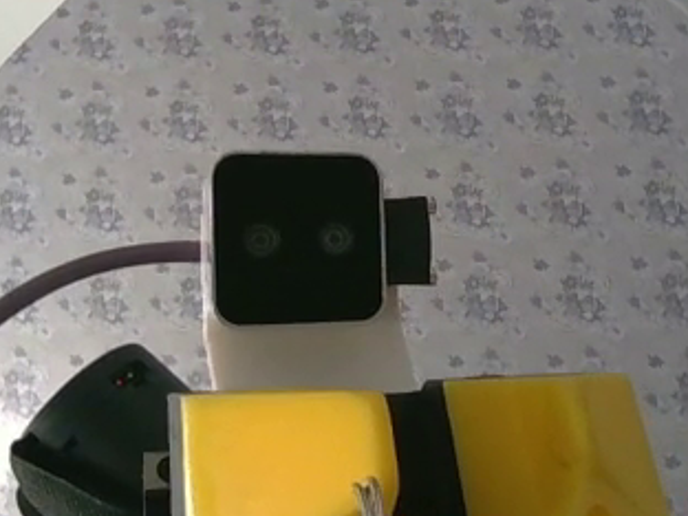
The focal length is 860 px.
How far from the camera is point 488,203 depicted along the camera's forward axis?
791 mm

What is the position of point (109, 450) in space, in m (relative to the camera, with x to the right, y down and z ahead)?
(-0.070, 0.057, 0.258)

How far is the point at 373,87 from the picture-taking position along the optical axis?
0.823 metres

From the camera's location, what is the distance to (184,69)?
0.845 meters

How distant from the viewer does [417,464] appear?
0.597 feet

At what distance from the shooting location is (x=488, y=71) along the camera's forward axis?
2.669 feet

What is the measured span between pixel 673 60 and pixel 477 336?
319 mm

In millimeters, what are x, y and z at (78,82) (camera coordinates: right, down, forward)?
(-261, -173, 854)

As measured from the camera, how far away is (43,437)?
10.30 inches

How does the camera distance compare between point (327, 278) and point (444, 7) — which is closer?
point (327, 278)

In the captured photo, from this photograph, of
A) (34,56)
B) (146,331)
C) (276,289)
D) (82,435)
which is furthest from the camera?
(34,56)

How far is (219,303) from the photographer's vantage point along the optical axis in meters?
0.203

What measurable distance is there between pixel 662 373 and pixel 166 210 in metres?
0.476

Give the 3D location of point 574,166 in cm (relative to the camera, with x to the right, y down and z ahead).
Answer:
(21.3, -8.5, 78.8)

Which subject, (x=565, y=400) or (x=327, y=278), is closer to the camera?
(x=565, y=400)

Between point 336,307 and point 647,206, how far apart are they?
632 millimetres

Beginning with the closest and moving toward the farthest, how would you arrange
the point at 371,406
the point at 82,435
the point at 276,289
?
the point at 371,406
the point at 276,289
the point at 82,435

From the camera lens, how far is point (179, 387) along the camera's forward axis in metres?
0.284

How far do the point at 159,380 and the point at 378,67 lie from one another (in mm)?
597

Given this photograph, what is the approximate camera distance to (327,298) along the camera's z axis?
8.23 inches

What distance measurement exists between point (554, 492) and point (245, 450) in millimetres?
48

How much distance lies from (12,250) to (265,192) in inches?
27.15
